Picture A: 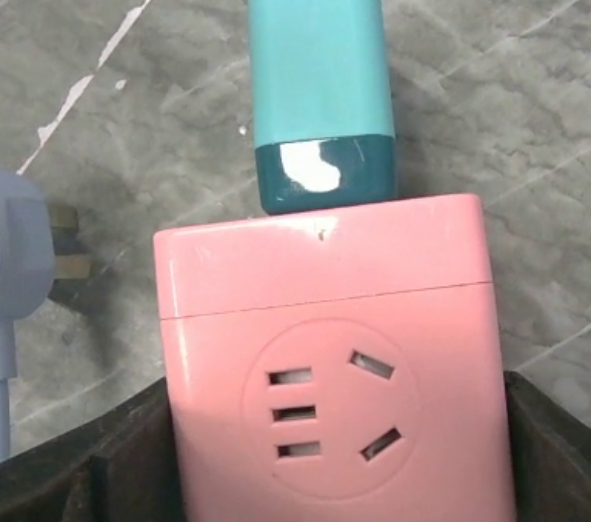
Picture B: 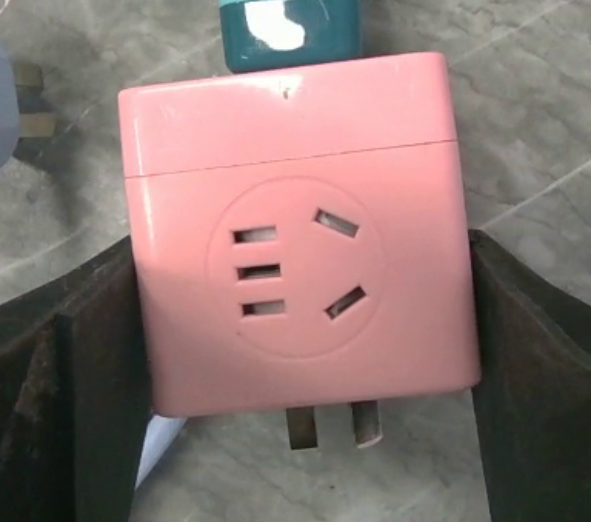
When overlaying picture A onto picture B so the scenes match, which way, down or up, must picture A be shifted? up
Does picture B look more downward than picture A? yes
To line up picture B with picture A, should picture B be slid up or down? down
